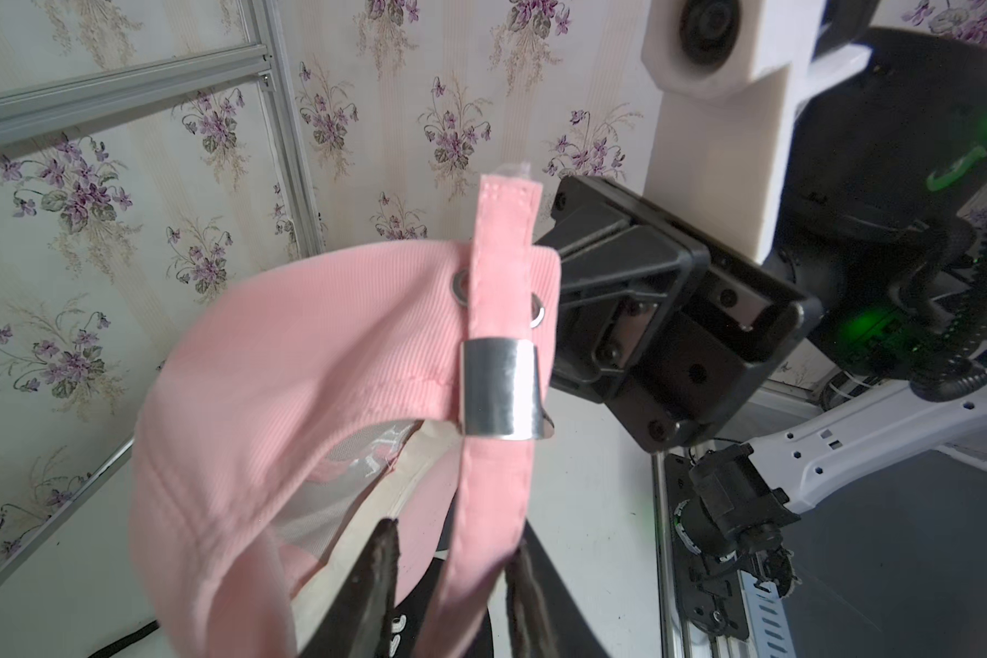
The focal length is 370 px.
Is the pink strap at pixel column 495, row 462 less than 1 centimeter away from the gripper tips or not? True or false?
False

